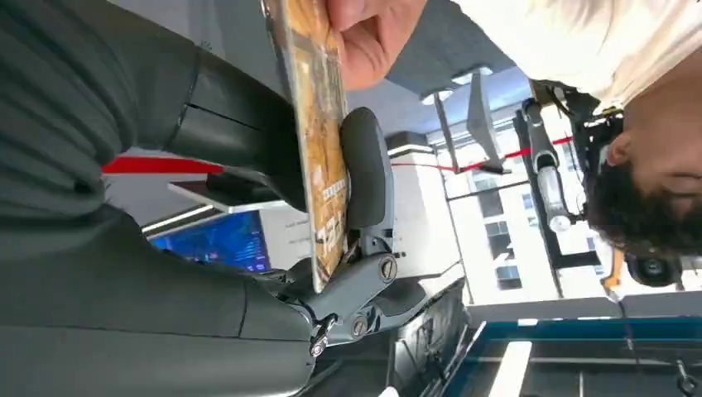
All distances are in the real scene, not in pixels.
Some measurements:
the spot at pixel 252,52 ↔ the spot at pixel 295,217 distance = 4.80m.
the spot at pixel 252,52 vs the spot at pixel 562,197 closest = The spot at pixel 252,52.
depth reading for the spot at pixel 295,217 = 5.84m.
